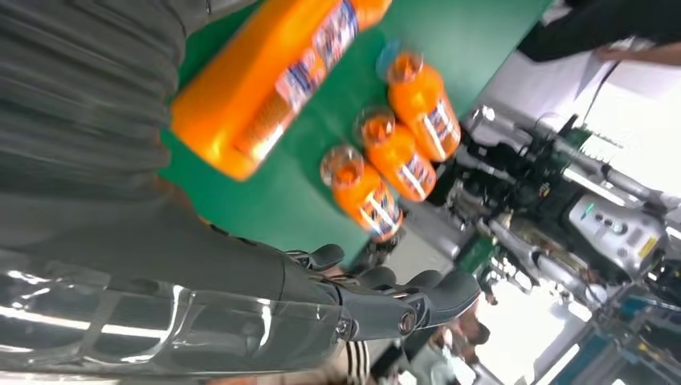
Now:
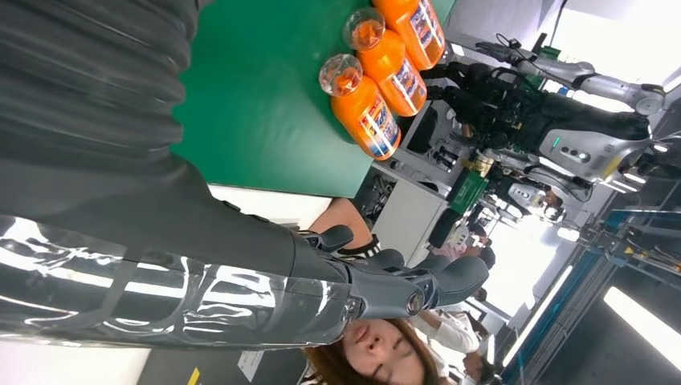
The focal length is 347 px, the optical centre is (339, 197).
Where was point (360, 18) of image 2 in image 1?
[371, 114]
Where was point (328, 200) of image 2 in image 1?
hidden
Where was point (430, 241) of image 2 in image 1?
hidden
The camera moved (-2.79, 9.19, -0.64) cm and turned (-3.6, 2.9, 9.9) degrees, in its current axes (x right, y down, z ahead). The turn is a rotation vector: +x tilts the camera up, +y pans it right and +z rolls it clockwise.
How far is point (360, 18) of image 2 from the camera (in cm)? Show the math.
Same point in image 1: (371, 114)
Lens distortion: small
Without the rotation = (371, 114) rotated by (3.6, -2.9, -9.9) degrees = (337, 88)
Parallax in y = 88 - 18 = 70 px
Pixels from centre = 88 - 197 = -109 px
Depth = (focal length * move down - pixels from centre * move ahead) / parallax = (347 * 9.19 - (-109) * (-0.64)) / 70 = (3188.93 - 69.76) / 70 = 3119.17 / 70 = 44.6 cm
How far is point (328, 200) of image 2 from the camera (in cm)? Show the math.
Same point in image 1: hidden, so can't triangulate
Depth by eye ≈ 66.1 cm
